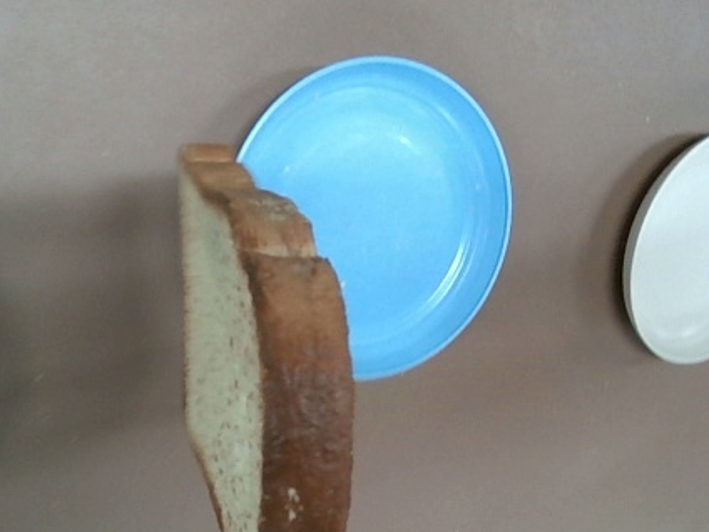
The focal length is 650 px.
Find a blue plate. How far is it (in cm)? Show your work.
Location: (382, 151)
Edges: (326, 67), (464, 327)
Apparent size = √((464 − 326)² + (327 − 67)²) = 294 px
Real size ≈ 19.4 cm
Distance from the camera = focal length × real size ÷ apparent size = 650 × 19.4 ÷ 294 = 42.9 cm
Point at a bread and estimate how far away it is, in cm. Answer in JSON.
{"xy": [266, 353], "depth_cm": 12.3}
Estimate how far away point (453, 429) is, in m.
0.517
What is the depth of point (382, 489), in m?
0.506
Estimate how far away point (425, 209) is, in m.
0.436
